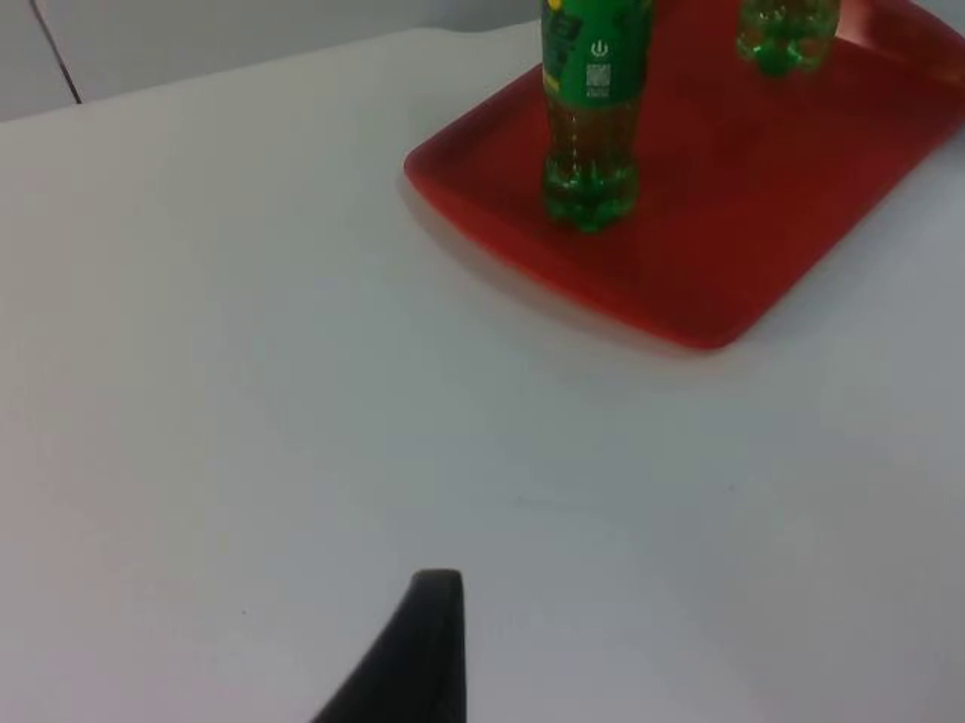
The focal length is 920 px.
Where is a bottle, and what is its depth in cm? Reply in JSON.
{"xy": [594, 38], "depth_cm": 46.7}
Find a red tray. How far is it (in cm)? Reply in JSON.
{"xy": [762, 169], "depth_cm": 60.7}
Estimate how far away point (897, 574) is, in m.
0.425
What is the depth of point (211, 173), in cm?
64.0
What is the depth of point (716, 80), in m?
0.673
